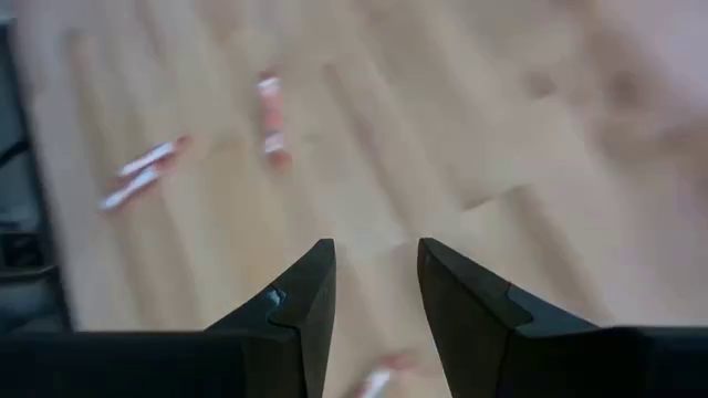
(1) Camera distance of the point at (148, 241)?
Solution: about 0.323 metres
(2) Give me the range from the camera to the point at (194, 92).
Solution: about 0.328 metres
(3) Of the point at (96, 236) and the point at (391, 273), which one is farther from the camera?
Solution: the point at (96, 236)
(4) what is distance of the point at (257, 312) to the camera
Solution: about 0.063 metres
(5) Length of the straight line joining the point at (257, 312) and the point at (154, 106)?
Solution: about 0.345 metres
